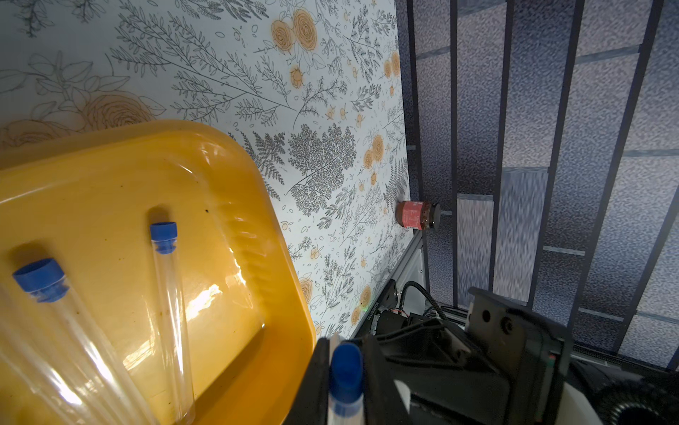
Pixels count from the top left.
For grasp planning: is the width of the small can @ (418, 214) less than 0.03 m? Answer yes or no.
no
To bring the yellow tray @ (86, 189) to the small can @ (418, 214), is the motion to the right or to the left in the image?
right
For the blue cap @ (347, 359) to reach the small can @ (418, 214), which vertical direction in the image does it need to move?
up
Which way, left or right, should the blue cap @ (347, 359) be dragged across the image to reach the yellow tray @ (86, 189)?
left
Judging by depth from the camera, is the yellow tray @ (86, 189) farther or closer than the blue cap @ (347, 359)?
farther
With the blue cap @ (347, 359) as the destination, does the small can @ (418, 214) travel closer to the camera or farther from the camera?
closer
If the robot picked up the yellow tray @ (86, 189) and carried it over to the blue cap @ (347, 359), would it move up or down in the image?
down
